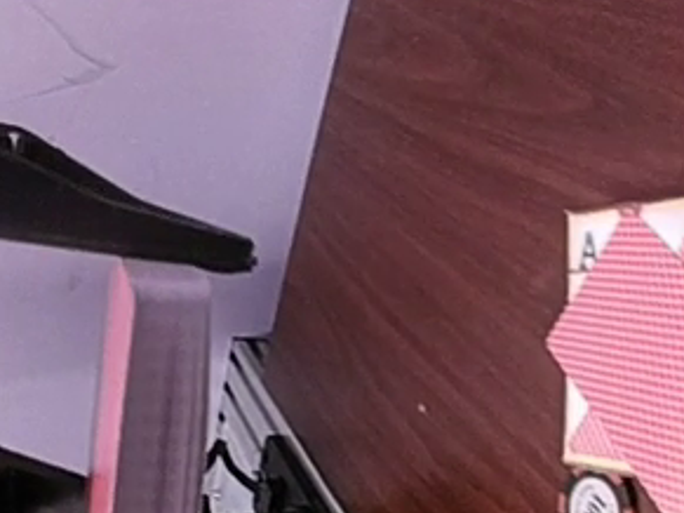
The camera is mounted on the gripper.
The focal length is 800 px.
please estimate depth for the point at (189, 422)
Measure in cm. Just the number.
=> 13.2
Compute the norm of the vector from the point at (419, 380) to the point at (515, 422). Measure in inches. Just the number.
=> 3.2
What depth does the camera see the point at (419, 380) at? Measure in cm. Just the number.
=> 40.5
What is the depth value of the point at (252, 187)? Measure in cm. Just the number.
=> 60.3
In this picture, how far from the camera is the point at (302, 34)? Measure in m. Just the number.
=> 0.561
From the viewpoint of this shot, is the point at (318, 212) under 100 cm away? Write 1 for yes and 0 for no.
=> 1
